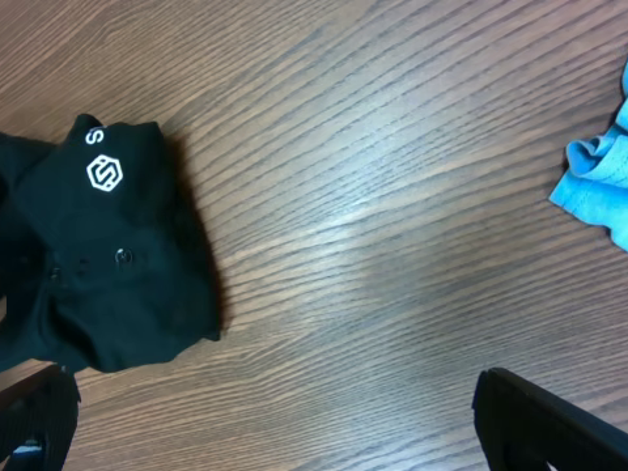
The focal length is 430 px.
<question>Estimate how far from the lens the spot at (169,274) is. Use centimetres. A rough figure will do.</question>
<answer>approximately 28 cm</answer>
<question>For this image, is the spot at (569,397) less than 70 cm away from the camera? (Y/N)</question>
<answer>Y</answer>
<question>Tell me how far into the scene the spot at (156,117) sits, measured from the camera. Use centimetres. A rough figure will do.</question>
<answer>approximately 32 cm</answer>
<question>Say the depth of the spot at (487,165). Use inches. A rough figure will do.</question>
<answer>approximately 11 in</answer>
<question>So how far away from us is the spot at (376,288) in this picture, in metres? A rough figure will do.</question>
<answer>approximately 0.30 m</answer>
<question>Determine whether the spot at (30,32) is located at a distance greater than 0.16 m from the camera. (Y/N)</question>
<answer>Y</answer>
